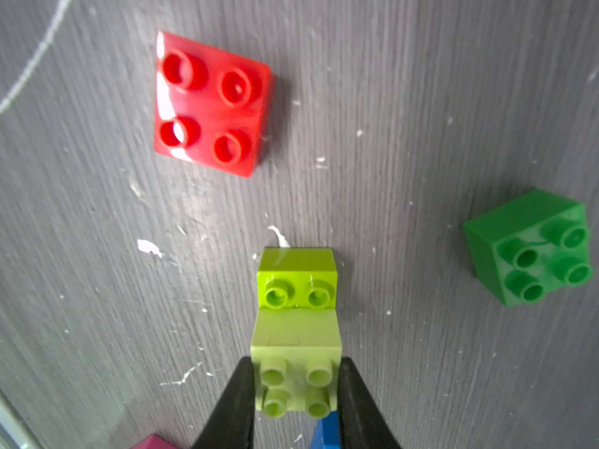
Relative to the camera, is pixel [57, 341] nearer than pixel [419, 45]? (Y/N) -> N.
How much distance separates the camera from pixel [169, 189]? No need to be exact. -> Close to 0.10 metres.
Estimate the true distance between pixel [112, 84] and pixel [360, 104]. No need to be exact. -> About 0.09 metres.
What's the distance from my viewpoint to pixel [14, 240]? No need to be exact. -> Its depth is about 0.12 metres.
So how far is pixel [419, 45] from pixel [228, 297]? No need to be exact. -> It comes to 0.12 metres.
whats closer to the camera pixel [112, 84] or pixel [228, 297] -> pixel [112, 84]
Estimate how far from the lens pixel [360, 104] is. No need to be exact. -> Its depth is about 0.09 metres.
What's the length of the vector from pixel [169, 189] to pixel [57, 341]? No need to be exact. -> Just about 0.11 metres.
